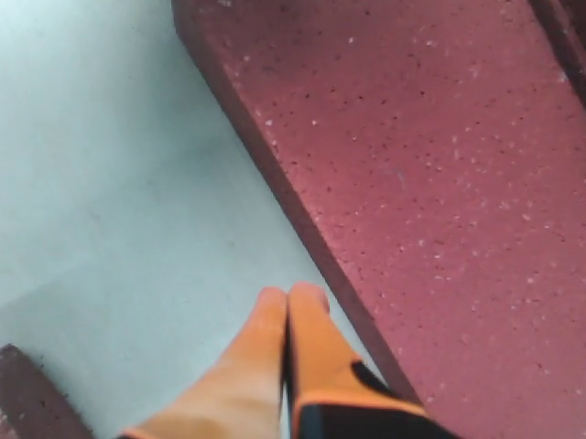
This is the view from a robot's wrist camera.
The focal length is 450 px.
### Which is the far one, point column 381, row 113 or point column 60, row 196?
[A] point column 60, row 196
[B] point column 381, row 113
A

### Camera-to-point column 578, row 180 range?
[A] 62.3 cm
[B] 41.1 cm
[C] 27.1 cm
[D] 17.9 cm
D

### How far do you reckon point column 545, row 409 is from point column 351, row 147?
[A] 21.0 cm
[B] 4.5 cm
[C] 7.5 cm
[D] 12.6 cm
D

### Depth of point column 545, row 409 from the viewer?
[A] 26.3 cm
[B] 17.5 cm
B

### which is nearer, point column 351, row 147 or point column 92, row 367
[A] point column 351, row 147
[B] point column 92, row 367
A

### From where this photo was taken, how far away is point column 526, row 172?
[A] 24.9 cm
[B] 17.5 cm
B

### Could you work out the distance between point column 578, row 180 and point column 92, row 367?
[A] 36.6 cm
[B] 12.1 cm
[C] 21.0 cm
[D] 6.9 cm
C

